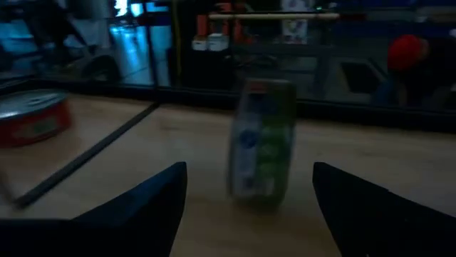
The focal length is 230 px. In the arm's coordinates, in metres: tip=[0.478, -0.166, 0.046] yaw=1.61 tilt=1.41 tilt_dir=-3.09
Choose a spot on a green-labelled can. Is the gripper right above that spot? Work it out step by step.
Green-labelled can: at (260, 143)
Going straight down, the gripper lands at: (253, 245)
Gap right in the picture: about 0.006 m
Gap up in the picture: about 0.017 m
Picture right, in the arm's axes = (cos(yaw), sin(yaw)) = (cos(1.61), sin(1.61)) = (-0.039, 0.999)
Picture up, in the arm's axes = (-sin(yaw), cos(yaw)) = (-0.999, -0.039)
Move = gap right * picture right + gap up * picture up = 0.006 * (-0.039, 0.999) + 0.017 * (-0.999, -0.039) = (-0.017, 0.005) m
New position = tip + move = (0.478, -0.166) + (-0.017, 0.005) = (0.461, -0.161) m
Distance to move = sqrt((-0.017)^2 + 0.005^2) = 0.018 m
Lined up (within 0.02 m)? 0.018 < 0.02, so yes
